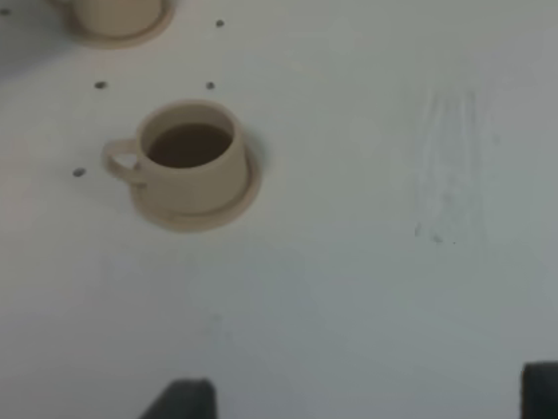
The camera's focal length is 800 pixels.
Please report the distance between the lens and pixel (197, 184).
0.394 metres.
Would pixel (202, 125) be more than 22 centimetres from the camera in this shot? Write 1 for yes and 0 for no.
1
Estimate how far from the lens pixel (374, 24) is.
0.514 metres.
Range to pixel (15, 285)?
0.407 metres.
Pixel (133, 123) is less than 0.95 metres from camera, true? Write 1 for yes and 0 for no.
1
